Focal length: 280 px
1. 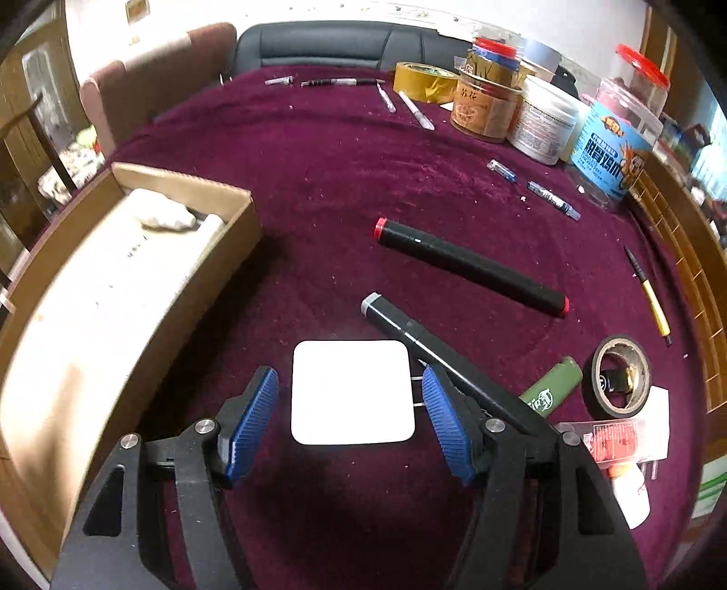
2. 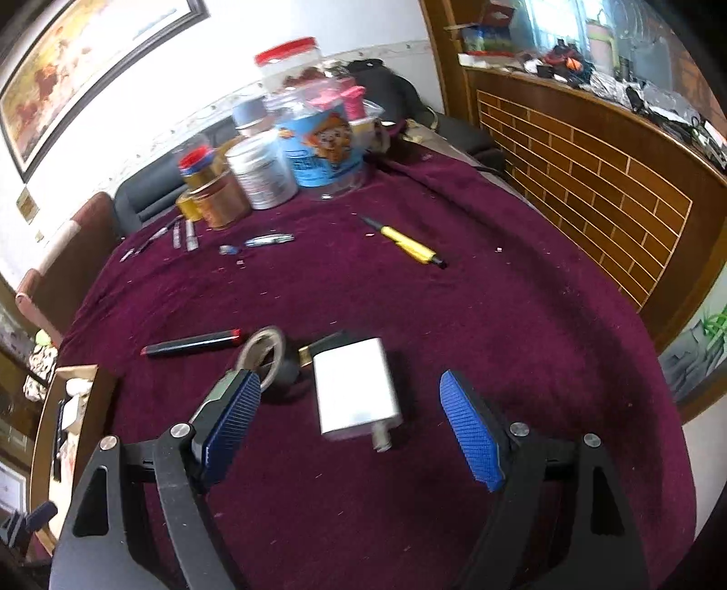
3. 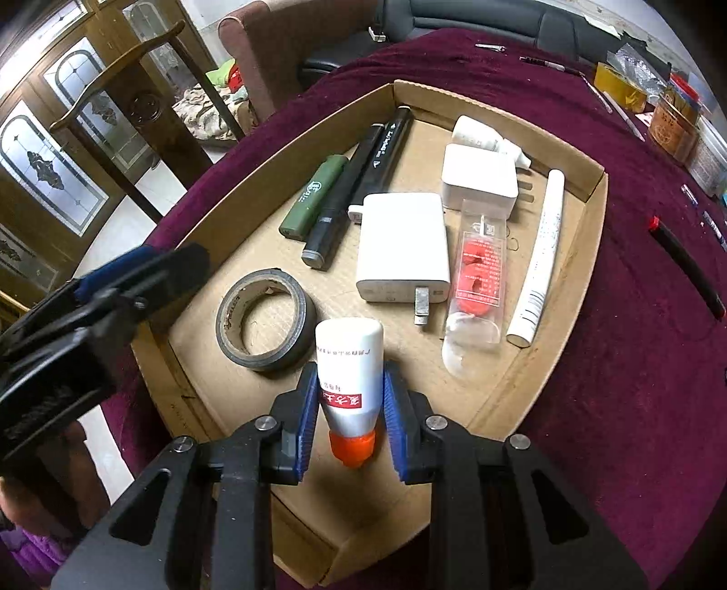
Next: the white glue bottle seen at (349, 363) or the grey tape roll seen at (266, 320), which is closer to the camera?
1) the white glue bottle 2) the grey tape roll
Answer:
1
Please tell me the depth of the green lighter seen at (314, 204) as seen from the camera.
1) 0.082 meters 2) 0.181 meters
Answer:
2
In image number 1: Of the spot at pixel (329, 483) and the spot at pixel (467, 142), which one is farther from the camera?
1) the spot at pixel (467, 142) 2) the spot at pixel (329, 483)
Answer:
1
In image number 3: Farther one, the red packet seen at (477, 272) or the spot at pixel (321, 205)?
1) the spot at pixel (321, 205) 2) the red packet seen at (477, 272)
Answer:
1
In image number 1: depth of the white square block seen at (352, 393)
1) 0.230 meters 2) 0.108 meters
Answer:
2
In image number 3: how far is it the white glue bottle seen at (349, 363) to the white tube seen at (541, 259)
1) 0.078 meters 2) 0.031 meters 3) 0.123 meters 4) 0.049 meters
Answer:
3
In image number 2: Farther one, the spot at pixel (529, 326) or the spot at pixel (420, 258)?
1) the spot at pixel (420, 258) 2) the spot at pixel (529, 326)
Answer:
1
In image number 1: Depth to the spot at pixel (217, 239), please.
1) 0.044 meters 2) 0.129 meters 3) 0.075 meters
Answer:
2
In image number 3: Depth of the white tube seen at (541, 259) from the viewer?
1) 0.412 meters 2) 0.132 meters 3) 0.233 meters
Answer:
2
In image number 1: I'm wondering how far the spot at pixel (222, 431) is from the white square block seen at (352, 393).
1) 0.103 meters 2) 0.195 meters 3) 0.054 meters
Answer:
3
